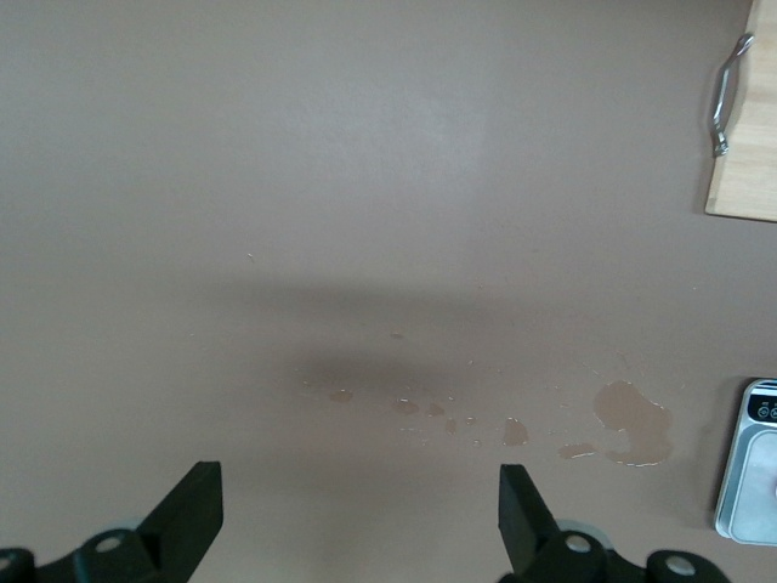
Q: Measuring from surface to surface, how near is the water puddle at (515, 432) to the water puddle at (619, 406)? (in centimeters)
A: 8.2
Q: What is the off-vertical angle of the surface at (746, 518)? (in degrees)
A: 89
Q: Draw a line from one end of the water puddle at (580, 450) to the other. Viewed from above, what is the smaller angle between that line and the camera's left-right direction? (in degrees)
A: 9
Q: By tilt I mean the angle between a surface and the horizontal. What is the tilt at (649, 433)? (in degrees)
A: 0
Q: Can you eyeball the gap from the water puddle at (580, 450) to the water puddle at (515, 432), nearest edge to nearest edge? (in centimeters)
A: 4.2
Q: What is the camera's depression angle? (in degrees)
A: 79
